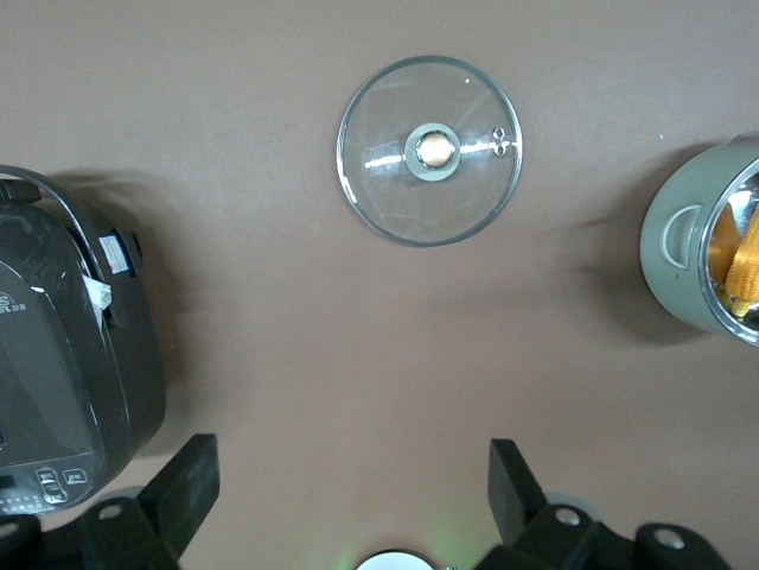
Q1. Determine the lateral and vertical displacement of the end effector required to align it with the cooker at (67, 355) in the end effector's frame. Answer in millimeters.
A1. 305 millimeters left, then 28 millimeters down.

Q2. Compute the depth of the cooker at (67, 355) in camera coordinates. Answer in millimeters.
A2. 453 millimeters.

